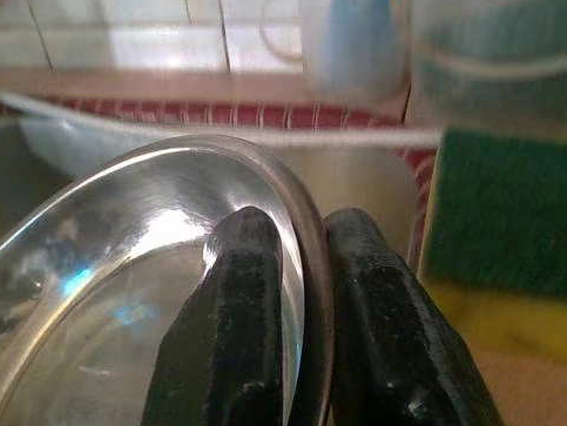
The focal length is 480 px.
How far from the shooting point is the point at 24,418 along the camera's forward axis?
15.8cm

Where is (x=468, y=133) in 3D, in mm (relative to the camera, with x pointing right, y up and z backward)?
(85, 37, -221)

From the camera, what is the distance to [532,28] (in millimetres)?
216

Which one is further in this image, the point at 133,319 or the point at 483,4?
the point at 483,4

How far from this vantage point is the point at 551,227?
0.17 metres

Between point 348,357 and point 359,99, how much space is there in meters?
0.27

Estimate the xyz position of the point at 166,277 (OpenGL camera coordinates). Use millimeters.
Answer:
(-43, -23, -170)

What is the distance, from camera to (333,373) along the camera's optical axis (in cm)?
7.2

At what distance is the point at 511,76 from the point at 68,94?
339 mm

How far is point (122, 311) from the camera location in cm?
16.9

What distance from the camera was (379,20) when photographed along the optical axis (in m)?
0.29

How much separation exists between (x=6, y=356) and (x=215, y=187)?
0.339ft

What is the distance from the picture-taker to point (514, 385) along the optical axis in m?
0.15

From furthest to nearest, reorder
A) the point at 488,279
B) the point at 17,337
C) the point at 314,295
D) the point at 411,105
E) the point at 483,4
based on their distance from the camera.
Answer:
the point at 411,105 → the point at 483,4 → the point at 17,337 → the point at 488,279 → the point at 314,295

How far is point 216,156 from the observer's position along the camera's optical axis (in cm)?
14.3

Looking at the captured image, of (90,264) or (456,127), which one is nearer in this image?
(90,264)

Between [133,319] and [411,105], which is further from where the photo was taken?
[411,105]

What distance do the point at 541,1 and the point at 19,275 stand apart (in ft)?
0.81

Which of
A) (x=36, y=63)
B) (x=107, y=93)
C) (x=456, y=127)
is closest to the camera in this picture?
(x=456, y=127)

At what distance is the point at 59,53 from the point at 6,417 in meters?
0.39

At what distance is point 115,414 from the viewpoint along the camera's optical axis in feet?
0.47

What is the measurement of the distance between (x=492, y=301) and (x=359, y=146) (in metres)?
0.15

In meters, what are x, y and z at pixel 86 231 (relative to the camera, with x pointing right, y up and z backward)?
(-0.077, -0.007, -0.181)
